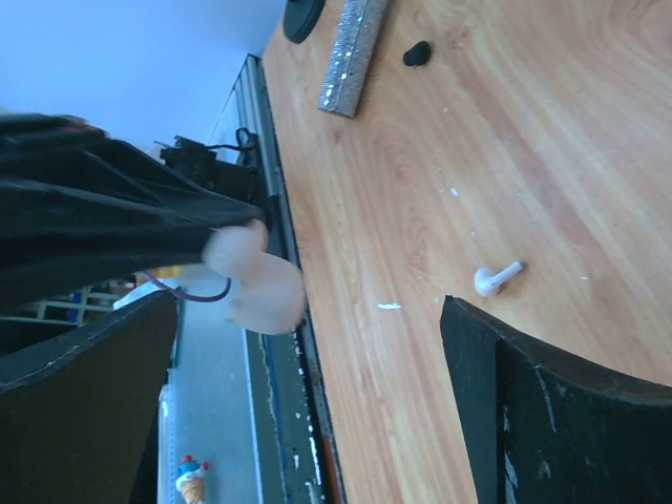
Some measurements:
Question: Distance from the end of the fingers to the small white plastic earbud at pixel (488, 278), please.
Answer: 16.0 cm

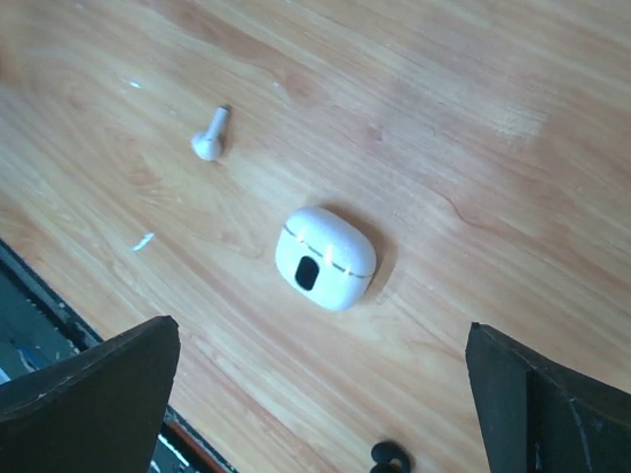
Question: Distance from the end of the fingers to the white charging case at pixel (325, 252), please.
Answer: 9.3 cm

